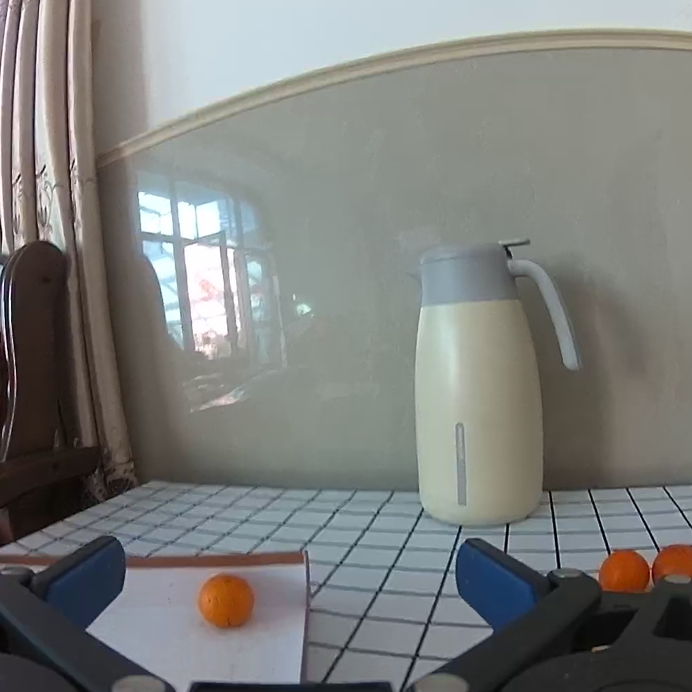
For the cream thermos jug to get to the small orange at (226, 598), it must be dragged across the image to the left.
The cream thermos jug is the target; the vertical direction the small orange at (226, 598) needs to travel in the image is up.
